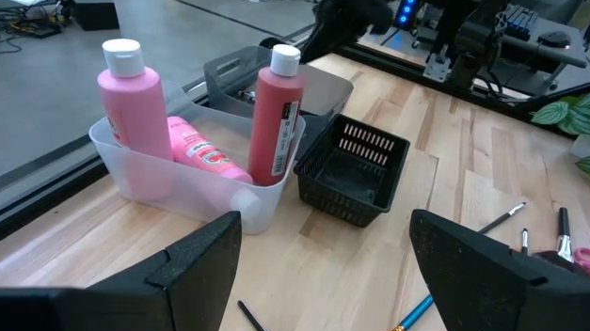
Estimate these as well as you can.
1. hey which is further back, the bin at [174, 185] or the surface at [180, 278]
the bin at [174, 185]
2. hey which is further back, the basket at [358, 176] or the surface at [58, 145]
the surface at [58, 145]
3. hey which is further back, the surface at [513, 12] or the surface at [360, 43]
the surface at [513, 12]
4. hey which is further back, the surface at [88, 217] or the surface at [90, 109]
the surface at [90, 109]
